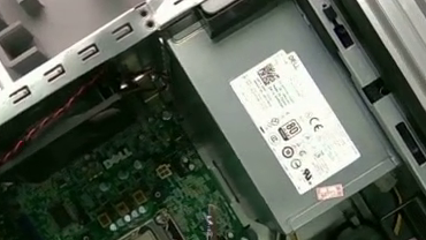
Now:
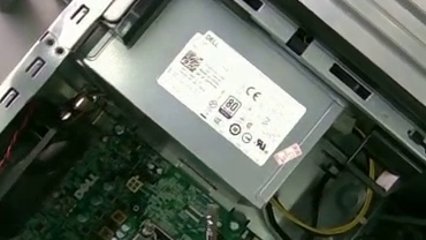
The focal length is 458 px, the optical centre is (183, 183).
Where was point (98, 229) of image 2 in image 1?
[115, 202]
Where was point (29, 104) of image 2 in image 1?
[103, 64]
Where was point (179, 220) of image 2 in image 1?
[194, 219]
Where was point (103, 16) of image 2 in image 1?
[200, 5]
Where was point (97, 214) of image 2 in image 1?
[119, 187]
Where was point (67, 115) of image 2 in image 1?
[123, 86]
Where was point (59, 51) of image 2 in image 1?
[149, 24]
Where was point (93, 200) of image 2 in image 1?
[120, 173]
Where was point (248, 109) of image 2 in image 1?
[306, 137]
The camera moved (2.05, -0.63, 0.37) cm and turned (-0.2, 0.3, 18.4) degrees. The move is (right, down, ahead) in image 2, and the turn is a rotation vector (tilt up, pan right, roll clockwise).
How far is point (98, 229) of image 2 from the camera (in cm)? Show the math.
Match in image 1: (115, 202)
Lens distortion: small
With the camera's turn undone = (115, 202) rotated by (0.2, -0.3, -18.4) degrees = (122, 221)
Shift in x = 122 - 98 = 24 px
Pixels from centre = 122 - 183 = -61 px
Depth = (focal length * move right - pixels from centre * move ahead) / shift = (458 * 2.05 - (-61) * 0.37) / 24 = (938.9 - (-22.57)) / 24 = 961.47 / 24 = 40.1 cm
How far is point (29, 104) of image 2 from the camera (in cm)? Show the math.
Match in image 1: (103, 64)
Lens distortion: small
With the camera's turn undone = (103, 64) rotated by (0.2, -0.3, -18.4) degrees = (67, 94)
Shift in x = 67 - 29 = 38 px
Pixels from centre = 67 - 183 = -116 px
Depth = (focal length * move right - pixels from centre * move ahead) / shift = (458 * 2.05 - (-116) * 0.37) / 38 = (938.9 - (-42.92)) / 38 = 981.82 / 38 = 25.8 cm
